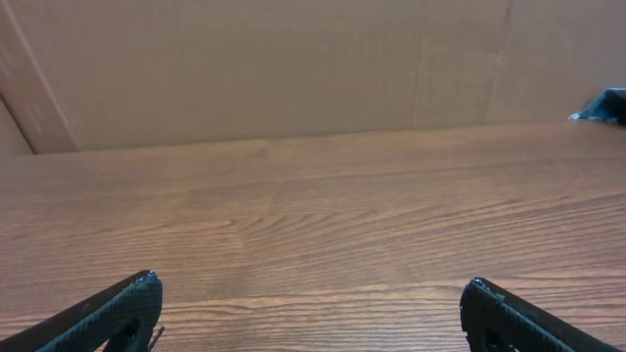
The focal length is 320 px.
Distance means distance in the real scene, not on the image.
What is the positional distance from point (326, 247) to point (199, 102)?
384mm

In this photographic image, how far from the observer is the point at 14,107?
0.571 metres

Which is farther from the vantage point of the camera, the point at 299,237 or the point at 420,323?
the point at 299,237

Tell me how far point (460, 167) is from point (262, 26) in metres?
0.387

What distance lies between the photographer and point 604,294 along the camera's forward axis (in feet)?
0.915

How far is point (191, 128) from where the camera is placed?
60.3 cm

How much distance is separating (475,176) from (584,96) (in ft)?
1.182

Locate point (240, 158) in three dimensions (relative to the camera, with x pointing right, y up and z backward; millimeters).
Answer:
(-126, 31, -544)

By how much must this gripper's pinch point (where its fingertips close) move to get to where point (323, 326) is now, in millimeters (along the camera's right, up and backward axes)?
(9, -92, -171)

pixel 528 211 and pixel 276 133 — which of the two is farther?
pixel 276 133

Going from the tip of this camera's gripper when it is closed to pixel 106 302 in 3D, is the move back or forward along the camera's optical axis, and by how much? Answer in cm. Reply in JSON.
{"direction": "back", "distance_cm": 2.4}

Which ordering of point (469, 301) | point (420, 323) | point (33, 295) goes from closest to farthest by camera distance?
1. point (469, 301)
2. point (420, 323)
3. point (33, 295)

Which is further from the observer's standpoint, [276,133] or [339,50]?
[276,133]

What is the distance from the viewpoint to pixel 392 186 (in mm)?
448

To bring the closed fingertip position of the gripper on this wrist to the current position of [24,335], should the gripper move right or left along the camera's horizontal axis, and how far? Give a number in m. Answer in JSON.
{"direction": "left", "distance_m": 0.052}

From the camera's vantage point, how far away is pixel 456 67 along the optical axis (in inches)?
22.38

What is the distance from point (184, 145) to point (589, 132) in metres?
0.747

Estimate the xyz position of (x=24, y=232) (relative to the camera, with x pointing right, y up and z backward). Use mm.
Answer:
(-364, -70, -396)

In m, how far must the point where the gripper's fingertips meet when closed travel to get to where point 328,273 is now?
0.230

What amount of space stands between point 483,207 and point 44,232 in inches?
21.71

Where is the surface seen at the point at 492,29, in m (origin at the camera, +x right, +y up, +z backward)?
(0.305, 0.251, -0.538)

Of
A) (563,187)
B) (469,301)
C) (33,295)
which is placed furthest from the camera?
(563,187)

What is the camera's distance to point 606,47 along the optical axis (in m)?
0.563

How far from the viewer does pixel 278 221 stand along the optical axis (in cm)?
39.1

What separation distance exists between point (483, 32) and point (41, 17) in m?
0.722

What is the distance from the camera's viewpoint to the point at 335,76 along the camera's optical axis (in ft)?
1.855

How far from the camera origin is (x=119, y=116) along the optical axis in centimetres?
58.5
